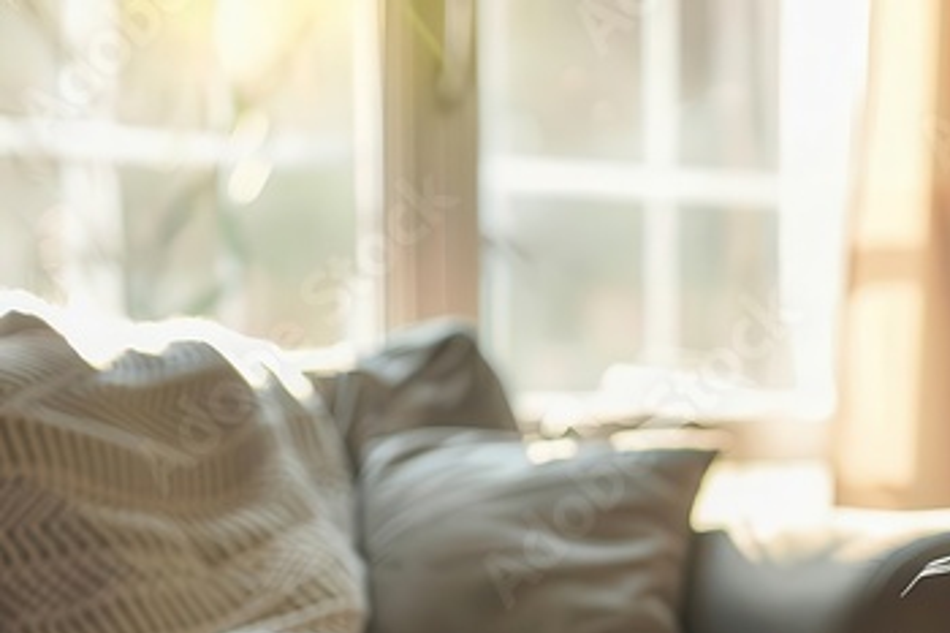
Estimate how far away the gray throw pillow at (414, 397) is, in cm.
262.7
